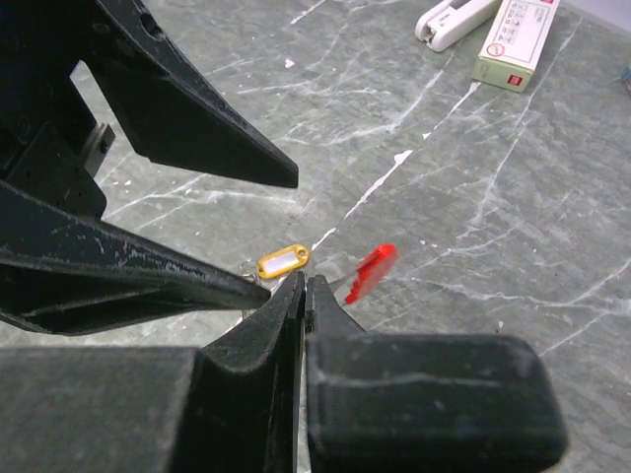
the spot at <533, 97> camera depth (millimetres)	404
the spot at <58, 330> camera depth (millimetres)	136
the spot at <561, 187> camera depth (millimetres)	361
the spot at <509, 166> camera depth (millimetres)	374
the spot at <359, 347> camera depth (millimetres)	34
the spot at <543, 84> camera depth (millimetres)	409
